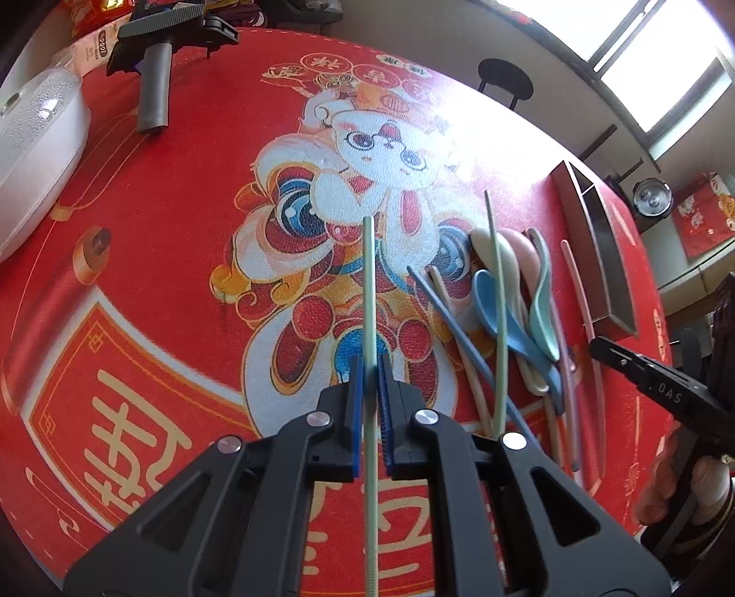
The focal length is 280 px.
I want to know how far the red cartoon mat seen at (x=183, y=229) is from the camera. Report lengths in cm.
15.7 cm.
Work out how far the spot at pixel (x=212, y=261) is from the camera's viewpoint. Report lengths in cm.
Its depth is about 15.6 cm.
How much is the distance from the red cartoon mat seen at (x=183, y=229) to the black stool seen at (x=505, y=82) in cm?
Around 104.9 cm, point to point.
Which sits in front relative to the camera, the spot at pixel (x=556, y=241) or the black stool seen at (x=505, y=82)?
Should be the spot at pixel (x=556, y=241).
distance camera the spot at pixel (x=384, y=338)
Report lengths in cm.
17.2 cm.
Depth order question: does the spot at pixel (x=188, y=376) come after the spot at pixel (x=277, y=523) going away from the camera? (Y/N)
Y
